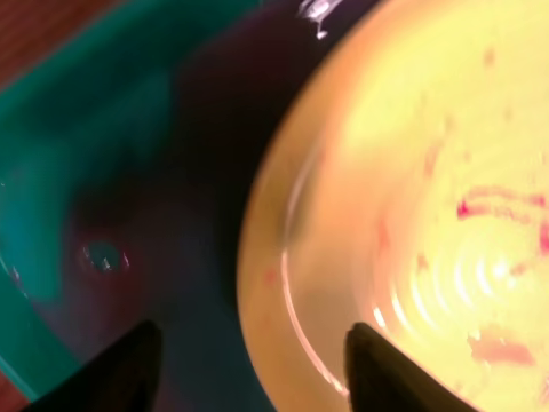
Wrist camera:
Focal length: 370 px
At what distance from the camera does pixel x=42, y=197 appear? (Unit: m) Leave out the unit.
0.121
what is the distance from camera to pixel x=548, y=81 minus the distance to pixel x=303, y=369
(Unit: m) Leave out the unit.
-0.029
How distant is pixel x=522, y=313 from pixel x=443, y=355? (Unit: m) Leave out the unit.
0.030
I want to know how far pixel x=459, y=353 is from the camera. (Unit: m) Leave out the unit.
0.134
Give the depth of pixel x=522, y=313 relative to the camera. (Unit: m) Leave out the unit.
0.129
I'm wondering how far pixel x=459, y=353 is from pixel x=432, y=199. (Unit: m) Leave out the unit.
0.059
